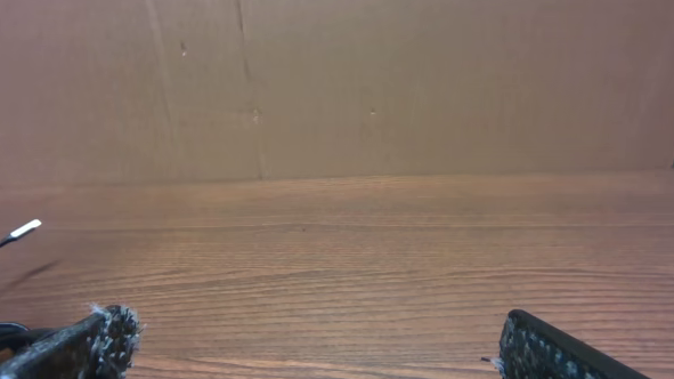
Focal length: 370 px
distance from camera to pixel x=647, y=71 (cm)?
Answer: It's about 54.7 cm away.
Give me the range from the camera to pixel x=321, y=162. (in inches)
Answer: About 25.0 in.
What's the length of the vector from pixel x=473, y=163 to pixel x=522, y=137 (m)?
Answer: Somewhere around 0.083 m.
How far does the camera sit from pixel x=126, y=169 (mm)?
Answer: Looks like 659 mm.
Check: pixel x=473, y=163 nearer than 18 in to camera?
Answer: No
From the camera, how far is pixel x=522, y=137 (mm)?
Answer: That's 599 mm.
